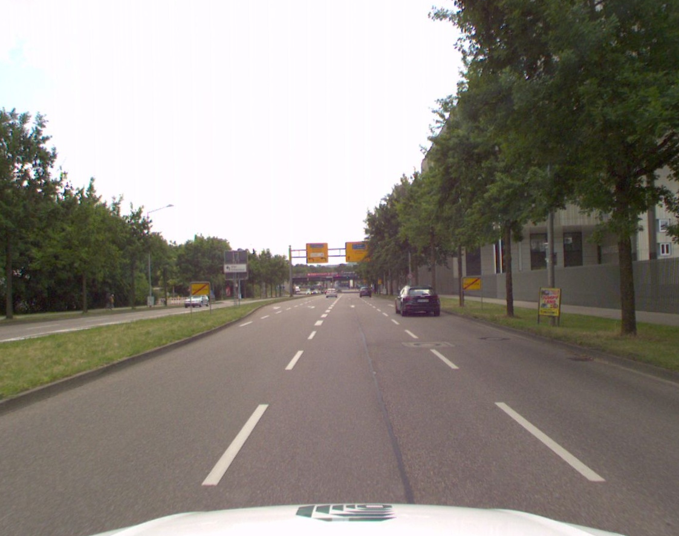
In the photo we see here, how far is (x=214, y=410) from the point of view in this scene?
6977mm

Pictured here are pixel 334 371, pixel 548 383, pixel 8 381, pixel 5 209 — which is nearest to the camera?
pixel 8 381

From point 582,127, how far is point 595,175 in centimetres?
282

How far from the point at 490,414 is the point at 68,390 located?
588 cm

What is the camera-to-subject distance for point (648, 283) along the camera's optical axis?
25.7 meters

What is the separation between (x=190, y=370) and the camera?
10.3 m

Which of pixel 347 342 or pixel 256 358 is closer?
pixel 256 358

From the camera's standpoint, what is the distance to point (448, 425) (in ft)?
20.6

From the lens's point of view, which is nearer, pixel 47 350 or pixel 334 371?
pixel 334 371

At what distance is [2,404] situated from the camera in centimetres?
702

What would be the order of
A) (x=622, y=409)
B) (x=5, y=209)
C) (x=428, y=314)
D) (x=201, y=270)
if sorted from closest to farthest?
(x=622, y=409) < (x=428, y=314) < (x=5, y=209) < (x=201, y=270)

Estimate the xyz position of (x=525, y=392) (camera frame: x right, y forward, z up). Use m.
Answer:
(2.51, 7.95, -1.68)

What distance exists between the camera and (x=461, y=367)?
33.6 ft

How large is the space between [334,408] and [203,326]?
12.2 metres

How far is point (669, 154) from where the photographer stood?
44.6 ft

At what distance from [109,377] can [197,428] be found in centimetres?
413

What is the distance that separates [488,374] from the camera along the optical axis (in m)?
9.59

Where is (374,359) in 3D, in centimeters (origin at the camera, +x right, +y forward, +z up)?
(66, 1145, -178)

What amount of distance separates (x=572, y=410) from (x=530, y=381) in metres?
2.07

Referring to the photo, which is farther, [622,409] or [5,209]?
[5,209]

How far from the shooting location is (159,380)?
9.31 metres

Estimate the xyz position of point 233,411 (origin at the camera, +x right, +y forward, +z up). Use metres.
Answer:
(-1.27, 6.88, -1.69)

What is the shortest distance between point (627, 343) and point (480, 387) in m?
5.18
